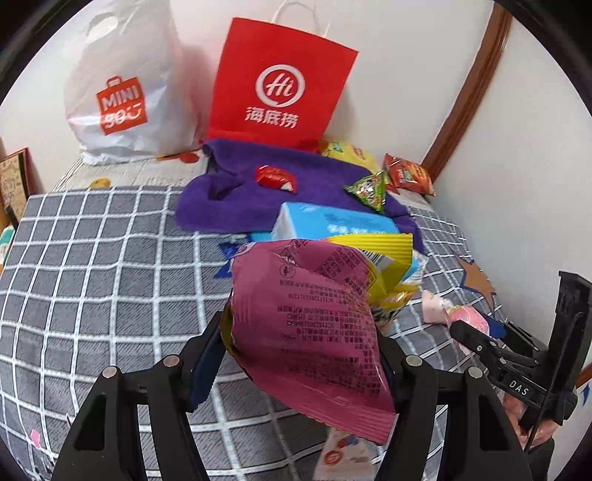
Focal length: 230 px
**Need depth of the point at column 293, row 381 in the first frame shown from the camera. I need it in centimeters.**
8.0 centimetres

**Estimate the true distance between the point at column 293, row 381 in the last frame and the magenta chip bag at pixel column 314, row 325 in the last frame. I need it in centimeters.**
2.6 centimetres

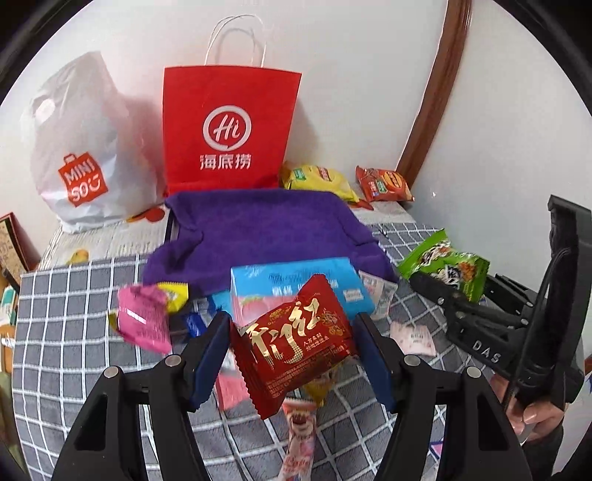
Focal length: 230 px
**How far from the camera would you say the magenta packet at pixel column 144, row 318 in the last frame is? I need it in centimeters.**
18.3 centimetres

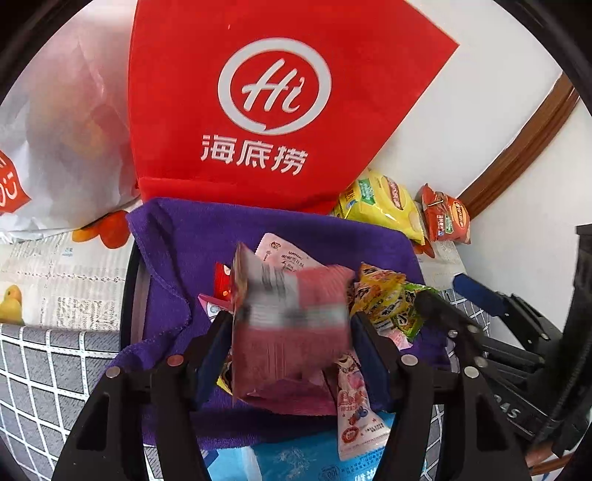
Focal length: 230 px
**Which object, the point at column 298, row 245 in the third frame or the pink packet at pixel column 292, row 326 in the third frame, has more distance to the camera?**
the point at column 298, row 245 in the third frame

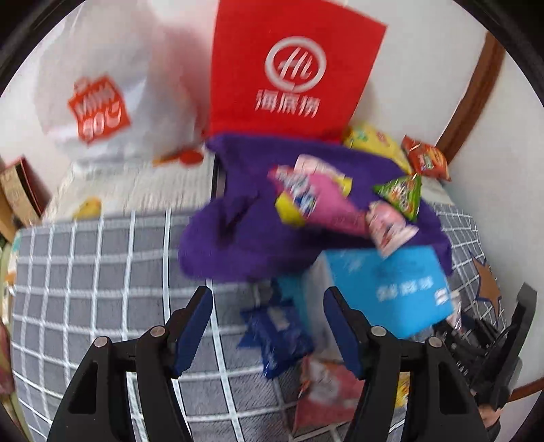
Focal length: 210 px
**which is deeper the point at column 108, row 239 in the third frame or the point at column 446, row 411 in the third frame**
the point at column 108, row 239 in the third frame

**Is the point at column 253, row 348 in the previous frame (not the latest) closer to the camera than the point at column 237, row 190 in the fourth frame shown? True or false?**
true

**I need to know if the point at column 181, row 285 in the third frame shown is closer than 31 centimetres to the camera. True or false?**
true

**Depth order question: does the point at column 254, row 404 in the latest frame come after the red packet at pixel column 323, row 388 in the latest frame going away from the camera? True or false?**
true

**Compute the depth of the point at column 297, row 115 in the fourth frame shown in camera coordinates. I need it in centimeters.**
27.9 centimetres

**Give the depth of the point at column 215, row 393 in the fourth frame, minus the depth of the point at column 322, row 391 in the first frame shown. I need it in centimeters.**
5.6 centimetres

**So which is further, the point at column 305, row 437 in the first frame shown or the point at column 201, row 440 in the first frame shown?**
the point at column 305, row 437 in the first frame shown

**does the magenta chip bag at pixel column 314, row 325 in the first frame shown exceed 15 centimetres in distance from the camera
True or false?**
false

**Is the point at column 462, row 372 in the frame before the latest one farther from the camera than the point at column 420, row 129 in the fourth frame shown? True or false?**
false

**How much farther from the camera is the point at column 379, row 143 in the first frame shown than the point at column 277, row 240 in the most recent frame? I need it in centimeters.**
34.8 centimetres

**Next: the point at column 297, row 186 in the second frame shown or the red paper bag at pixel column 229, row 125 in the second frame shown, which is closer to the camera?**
the red paper bag at pixel column 229, row 125 in the second frame shown

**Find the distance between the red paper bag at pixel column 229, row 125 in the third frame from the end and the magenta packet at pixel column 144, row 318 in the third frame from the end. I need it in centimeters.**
32.3 centimetres

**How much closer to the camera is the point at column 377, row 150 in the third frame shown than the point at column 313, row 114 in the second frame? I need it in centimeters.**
27.7 centimetres

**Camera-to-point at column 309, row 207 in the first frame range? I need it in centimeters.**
23.8 centimetres

